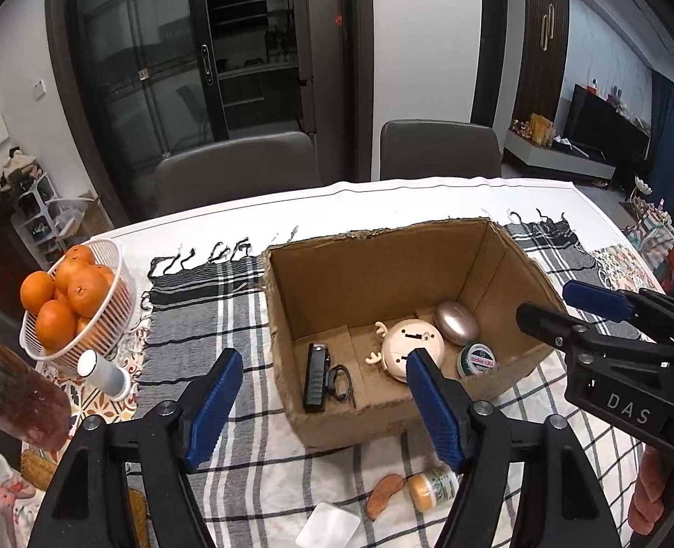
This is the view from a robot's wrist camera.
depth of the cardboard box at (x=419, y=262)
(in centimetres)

28.3 centimetres

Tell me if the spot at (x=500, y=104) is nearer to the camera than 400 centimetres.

yep

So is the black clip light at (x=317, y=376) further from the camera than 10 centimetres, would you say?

yep

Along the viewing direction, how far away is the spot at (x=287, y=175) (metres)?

0.567 metres

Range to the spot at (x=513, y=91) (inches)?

74.3 inches

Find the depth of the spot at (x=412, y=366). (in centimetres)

10.8 centimetres

